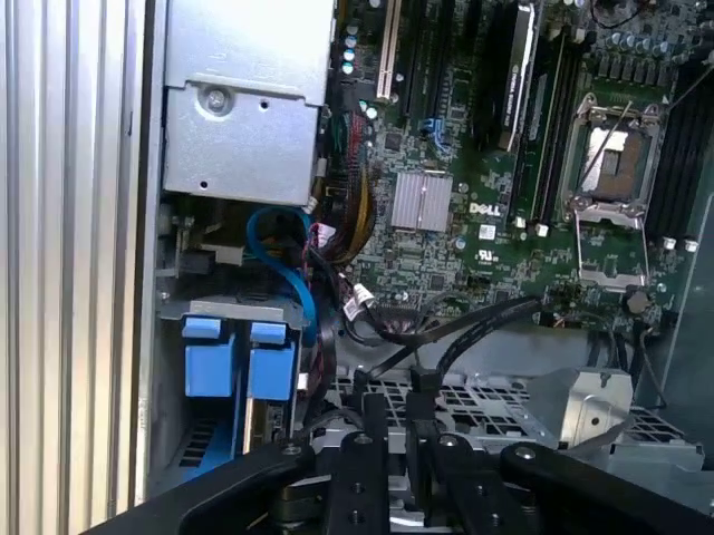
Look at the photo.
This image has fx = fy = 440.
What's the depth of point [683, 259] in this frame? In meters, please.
0.38 m.
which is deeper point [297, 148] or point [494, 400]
Point [494, 400].
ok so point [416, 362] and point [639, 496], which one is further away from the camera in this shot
Point [416, 362].
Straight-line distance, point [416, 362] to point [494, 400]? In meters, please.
0.07 m.
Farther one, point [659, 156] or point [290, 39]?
Point [659, 156].
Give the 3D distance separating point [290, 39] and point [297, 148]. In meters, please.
0.04 m.
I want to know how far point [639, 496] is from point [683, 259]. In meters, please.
0.37 m.
